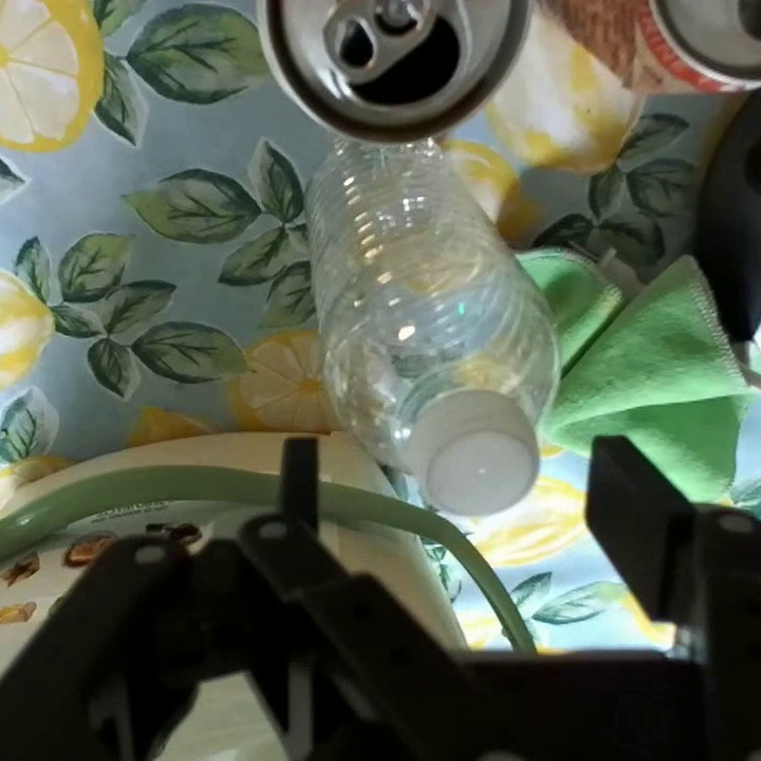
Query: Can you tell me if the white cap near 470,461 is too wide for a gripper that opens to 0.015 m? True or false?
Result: true
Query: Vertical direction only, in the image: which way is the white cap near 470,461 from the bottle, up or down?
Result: down
